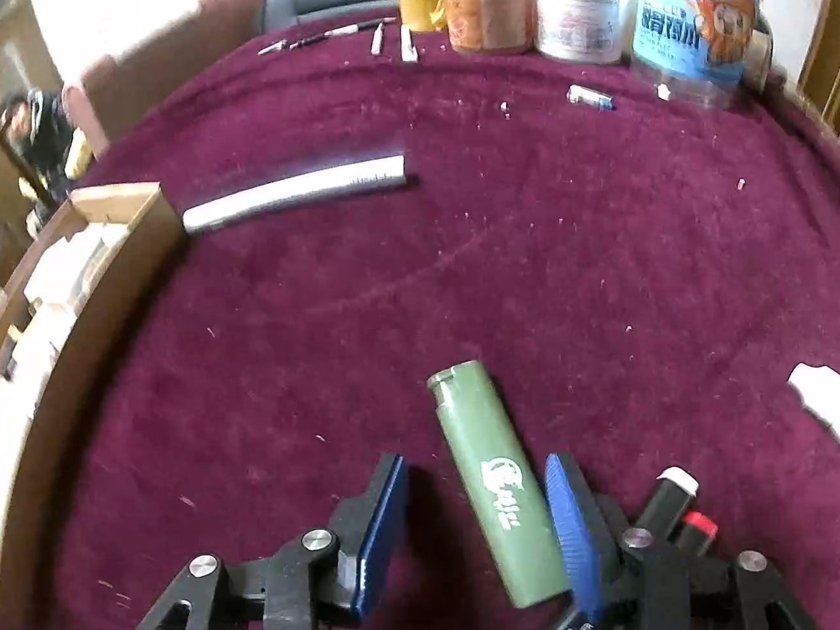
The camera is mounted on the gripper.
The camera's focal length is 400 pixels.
<question>If the arm adds an item to the right end of the row formed by the green lighter and the silver tube, which one does it go next to, the green lighter or the silver tube?
1. the green lighter
2. the silver tube</question>
<answer>1.</answer>
<question>If I push the silver tube from its right side, will it move toward the centre or away from the centre of the photo?
1. toward the centre
2. away from the centre</question>
<answer>2.</answer>
<question>Sweeping a ruler's edge bottom-to-top across the picture, which object does it meet first, the green lighter or the silver tube?
1. the silver tube
2. the green lighter</question>
<answer>2.</answer>
<question>In a depth image where larger numbers mean farther from the camera, which would have the smaller value, the silver tube or the green lighter?
1. the green lighter
2. the silver tube</question>
<answer>1.</answer>
